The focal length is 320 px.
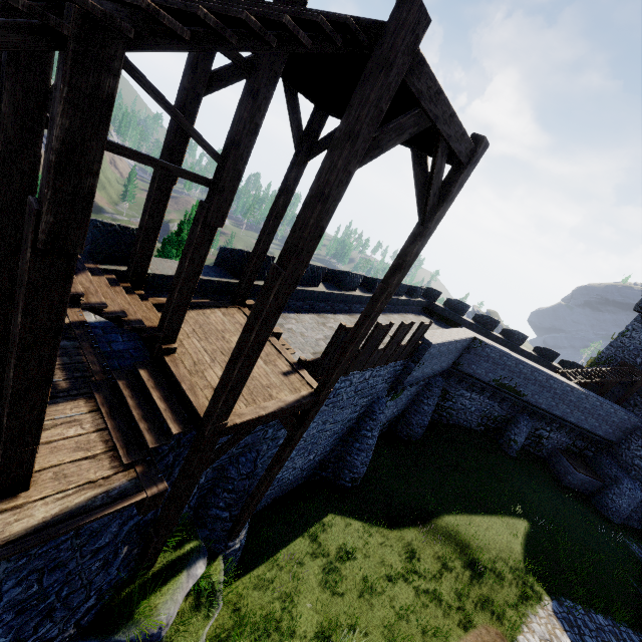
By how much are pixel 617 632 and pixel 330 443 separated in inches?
595

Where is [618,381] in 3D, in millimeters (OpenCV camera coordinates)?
(24163, 4930, 26078)

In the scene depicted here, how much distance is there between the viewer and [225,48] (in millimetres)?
2658

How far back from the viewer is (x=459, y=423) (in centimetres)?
2508

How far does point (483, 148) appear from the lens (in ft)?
18.0

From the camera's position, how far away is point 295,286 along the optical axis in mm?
4367

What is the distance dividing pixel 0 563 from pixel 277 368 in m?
5.15

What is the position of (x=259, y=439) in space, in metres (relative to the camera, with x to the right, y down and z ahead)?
(-1.86, 3.59, 9.70)

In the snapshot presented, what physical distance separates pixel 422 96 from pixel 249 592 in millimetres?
13745

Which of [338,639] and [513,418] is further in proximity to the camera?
[513,418]

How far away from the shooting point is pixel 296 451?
12758mm

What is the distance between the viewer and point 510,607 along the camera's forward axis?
43.5 feet

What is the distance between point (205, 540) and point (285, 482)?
199 inches

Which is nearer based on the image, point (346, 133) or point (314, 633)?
point (346, 133)

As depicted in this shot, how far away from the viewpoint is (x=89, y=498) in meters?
4.31

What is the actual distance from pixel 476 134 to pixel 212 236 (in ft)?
15.7

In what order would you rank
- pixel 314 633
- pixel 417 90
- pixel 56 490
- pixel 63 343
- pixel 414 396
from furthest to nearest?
pixel 414 396 → pixel 314 633 → pixel 63 343 → pixel 56 490 → pixel 417 90

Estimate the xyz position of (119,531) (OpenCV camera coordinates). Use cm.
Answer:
(-361, 377, 577)

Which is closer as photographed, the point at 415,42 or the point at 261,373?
the point at 415,42

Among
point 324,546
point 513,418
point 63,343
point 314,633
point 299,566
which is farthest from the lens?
point 513,418

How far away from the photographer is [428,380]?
73.7 feet

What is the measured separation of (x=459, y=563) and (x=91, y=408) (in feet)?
55.5

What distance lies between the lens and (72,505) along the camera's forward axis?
416cm
